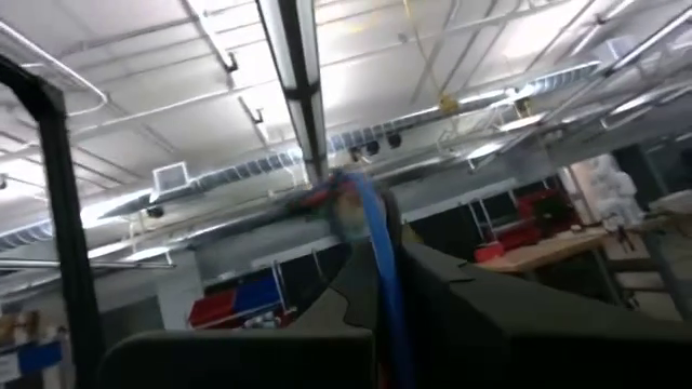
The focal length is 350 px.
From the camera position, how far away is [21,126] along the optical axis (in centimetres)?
264.0

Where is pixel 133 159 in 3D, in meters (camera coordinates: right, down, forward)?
(-2.229, -0.389, 3.614)

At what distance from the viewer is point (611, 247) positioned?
10.044 ft

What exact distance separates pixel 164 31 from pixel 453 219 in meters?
3.993

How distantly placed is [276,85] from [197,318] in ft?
8.616

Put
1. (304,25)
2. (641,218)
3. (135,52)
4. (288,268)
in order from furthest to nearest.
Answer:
(288,268) > (641,218) > (135,52) > (304,25)

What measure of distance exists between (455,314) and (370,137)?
167.98 inches

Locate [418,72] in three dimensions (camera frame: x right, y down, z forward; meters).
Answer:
(0.752, -1.300, 3.659)

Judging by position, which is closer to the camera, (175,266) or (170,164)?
(170,164)

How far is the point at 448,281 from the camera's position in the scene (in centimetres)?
6.7

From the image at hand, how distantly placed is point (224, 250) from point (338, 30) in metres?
3.464

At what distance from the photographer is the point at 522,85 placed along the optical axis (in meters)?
4.159

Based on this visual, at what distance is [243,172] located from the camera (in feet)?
13.326

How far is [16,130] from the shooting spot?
8.698 ft

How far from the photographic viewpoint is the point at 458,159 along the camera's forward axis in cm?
506.8

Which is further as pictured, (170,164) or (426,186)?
(426,186)

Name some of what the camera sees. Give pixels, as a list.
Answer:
- blue wire (390, 283)

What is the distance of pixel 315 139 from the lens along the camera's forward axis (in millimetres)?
2638
